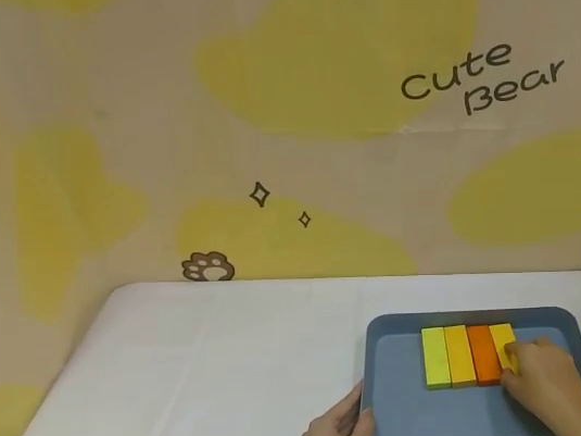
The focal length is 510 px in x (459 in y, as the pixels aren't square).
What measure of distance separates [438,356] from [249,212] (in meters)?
0.325

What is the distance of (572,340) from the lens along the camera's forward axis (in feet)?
1.934

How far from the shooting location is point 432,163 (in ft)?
2.051

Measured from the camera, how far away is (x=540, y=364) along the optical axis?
494 mm

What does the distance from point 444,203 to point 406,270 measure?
0.153 m

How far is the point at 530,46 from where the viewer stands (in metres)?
0.504

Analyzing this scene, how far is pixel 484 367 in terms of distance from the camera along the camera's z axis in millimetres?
590

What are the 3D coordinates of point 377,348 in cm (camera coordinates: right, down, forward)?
(11.0, 18.8, 66.5)

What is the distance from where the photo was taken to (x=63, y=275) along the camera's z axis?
0.750 m

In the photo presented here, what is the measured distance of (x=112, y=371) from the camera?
727 mm

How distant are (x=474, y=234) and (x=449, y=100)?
0.226 meters

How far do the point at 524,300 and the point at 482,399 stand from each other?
16.9 cm

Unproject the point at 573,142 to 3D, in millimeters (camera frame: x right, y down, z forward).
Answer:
(337, -104, 563)

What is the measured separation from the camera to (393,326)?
0.677 meters

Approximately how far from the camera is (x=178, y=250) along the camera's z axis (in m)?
0.819

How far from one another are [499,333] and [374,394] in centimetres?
18.1

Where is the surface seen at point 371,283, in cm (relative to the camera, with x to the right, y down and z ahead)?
(11.7, 10.9, 77.2)
